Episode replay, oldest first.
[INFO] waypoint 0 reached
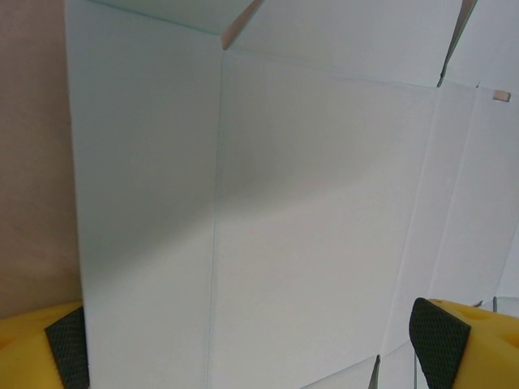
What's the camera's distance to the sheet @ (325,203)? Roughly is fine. Its depth is about 0.12m.
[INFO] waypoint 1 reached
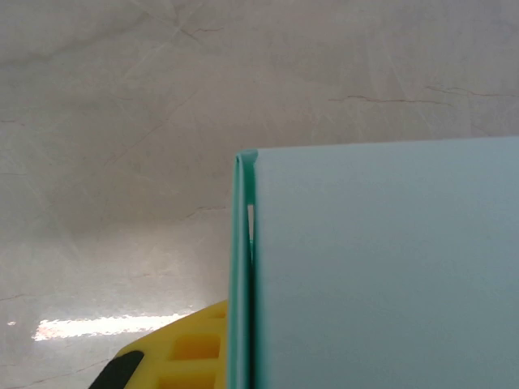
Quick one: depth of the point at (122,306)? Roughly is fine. 0.12m.
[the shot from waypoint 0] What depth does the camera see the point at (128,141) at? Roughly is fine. About 0.08m from the camera.
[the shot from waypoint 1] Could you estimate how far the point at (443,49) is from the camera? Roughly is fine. About 0.15m.
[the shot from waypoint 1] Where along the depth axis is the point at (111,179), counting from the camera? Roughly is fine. 0.11m, roughly.
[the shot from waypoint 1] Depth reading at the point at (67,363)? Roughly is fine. The point at (67,363) sits about 0.12m away.
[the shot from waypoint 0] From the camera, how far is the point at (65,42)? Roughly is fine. Roughly 0.07m.
